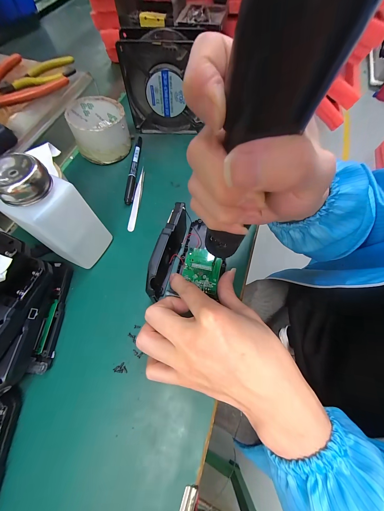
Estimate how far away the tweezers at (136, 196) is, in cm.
29.3
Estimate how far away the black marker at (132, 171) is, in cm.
31.6
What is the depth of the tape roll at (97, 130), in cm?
31.3
